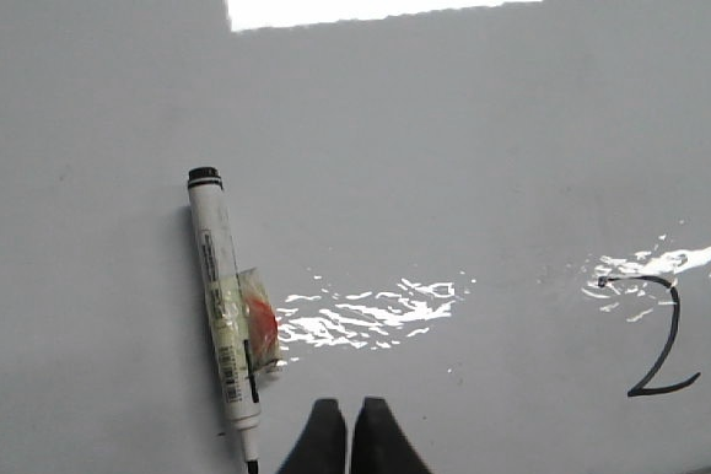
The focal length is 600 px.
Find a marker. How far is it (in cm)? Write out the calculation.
Position in the image: (227, 318)
Edge pixels: (210, 325), (245, 319)
Size in the image = √((245 - 210)² + (325 - 319)²) = 36 px
Real size ≈ 1.5 cm
Distance from the camera = focal length × real size / size in the image = 600 × 1.5 / 36 = 25.0 cm
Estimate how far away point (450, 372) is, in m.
0.307
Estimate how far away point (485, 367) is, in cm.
31.1
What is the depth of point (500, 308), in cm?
31.6
